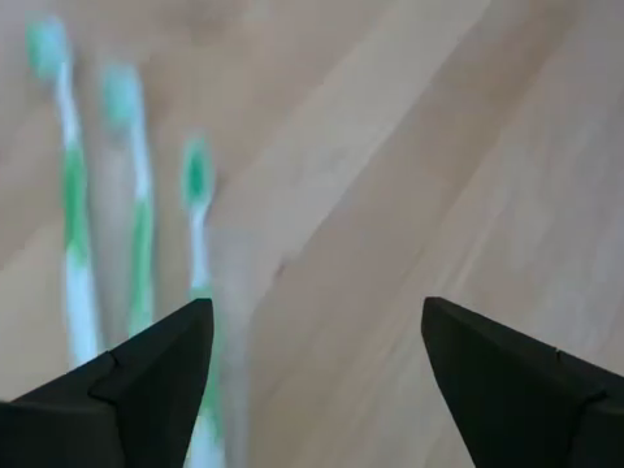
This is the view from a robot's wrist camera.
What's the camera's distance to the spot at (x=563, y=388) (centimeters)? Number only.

6.4

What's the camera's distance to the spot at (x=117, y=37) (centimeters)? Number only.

20.9

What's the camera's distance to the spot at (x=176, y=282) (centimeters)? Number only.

17.5

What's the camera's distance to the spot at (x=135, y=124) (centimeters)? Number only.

19.3

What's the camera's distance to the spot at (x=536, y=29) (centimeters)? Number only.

26.9

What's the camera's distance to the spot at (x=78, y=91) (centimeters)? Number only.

19.5

